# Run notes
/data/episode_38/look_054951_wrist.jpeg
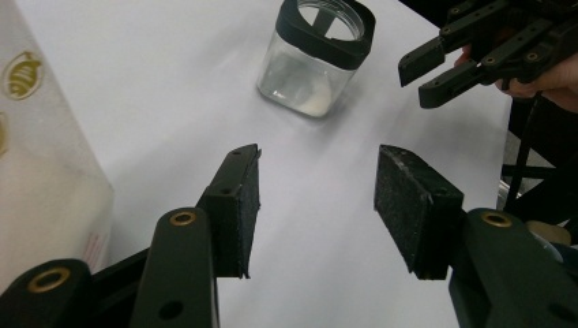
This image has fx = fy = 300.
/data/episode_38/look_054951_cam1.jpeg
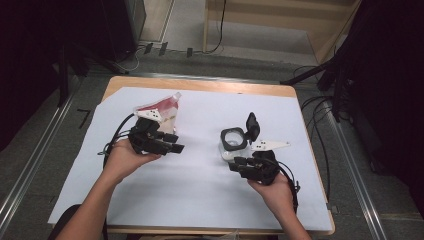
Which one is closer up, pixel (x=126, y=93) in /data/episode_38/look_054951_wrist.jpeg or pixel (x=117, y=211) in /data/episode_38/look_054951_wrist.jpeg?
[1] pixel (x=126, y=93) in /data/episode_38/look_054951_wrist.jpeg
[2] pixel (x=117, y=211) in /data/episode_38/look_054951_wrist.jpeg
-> 2
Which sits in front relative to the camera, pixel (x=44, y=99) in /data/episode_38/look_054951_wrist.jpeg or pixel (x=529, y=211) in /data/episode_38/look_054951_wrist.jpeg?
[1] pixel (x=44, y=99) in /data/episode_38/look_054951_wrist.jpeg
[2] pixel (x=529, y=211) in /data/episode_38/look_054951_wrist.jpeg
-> 1
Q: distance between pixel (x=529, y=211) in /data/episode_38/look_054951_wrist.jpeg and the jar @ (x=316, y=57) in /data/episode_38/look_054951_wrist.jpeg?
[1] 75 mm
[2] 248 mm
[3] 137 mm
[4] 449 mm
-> 4
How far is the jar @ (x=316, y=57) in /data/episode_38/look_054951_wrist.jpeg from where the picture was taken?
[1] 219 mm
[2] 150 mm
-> 1
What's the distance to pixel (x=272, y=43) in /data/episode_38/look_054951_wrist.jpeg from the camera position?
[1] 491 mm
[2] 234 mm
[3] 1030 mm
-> 2
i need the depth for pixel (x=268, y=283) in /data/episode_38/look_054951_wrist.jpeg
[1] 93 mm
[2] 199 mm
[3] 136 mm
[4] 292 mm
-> 2
